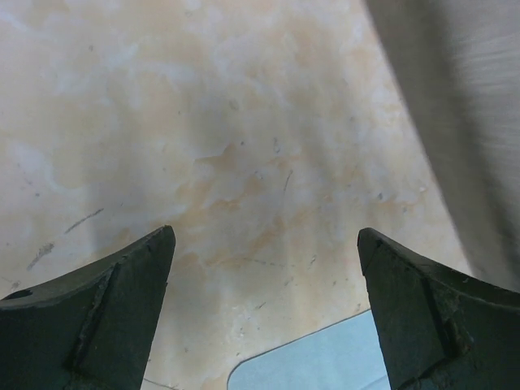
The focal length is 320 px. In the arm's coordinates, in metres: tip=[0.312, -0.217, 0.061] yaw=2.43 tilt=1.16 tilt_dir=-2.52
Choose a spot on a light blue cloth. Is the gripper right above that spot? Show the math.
Light blue cloth: pixel (338, 357)
Spot straight below the gripper: (230, 243)
Offset right in the picture ≈ 0.085 m
Offset up in the picture ≈ -0.074 m
Picture right, in the arm's axes = (cos(yaw), sin(yaw)) = (cos(2.43), sin(2.43)) = (-0.757, 0.653)
Picture up, in the arm's axes = (-sin(yaw), cos(yaw)) = (-0.653, -0.757)
Move = offset right × picture right + offset up × picture up = 0.085 × (-0.757, 0.653) + (-0.074) × (-0.653, -0.757) = (-0.016, 0.112) m
Goal = tip + move = (0.312, -0.217) + (-0.016, 0.112) = (0.296, -0.105) m
Length of the move = √((-0.016)² + 0.112²) = 0.113 m
Lined up (within 0.02 m)? 0.113 ≥ 0.02, so no
